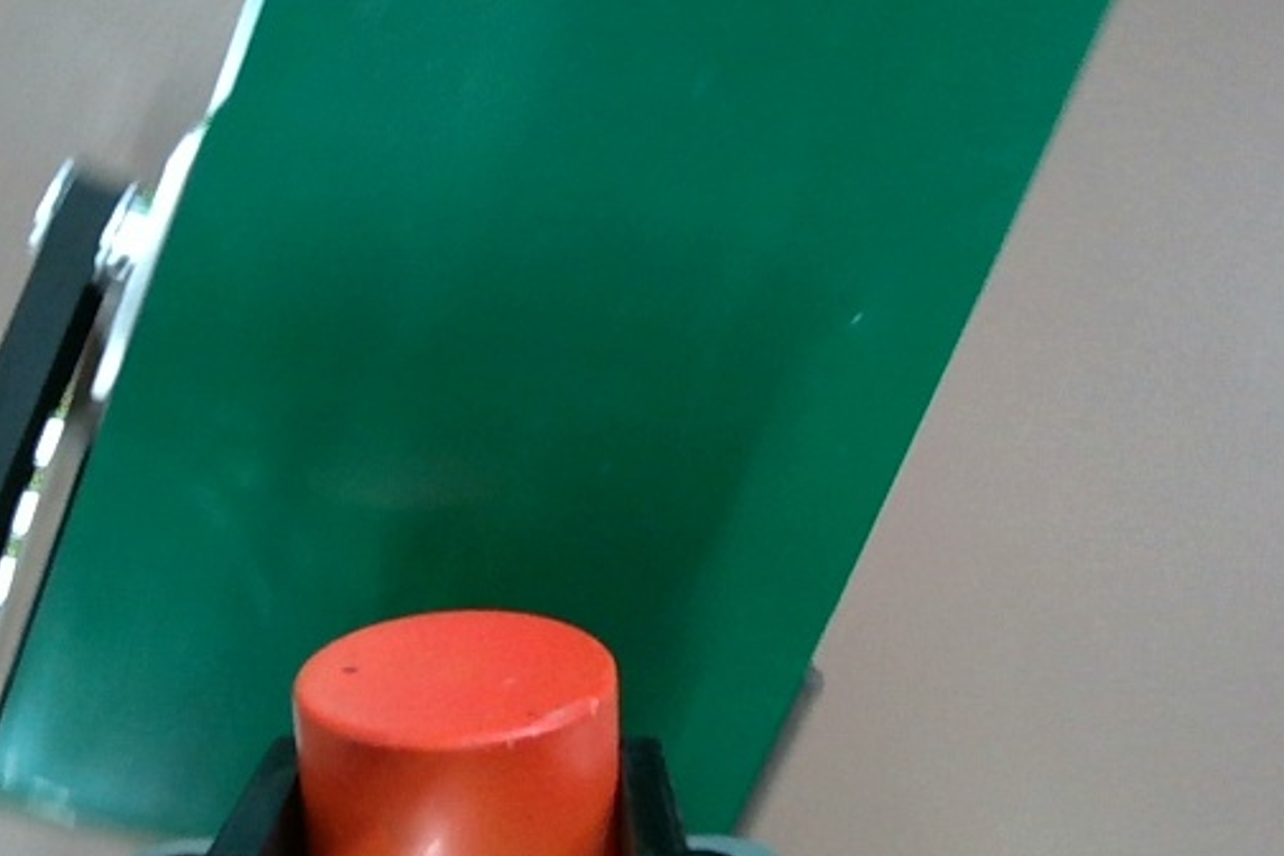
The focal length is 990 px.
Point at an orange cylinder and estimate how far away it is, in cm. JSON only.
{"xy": [459, 801], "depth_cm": 12.2}
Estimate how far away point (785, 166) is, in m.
0.183
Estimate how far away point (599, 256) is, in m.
0.181
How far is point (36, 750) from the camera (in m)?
0.184
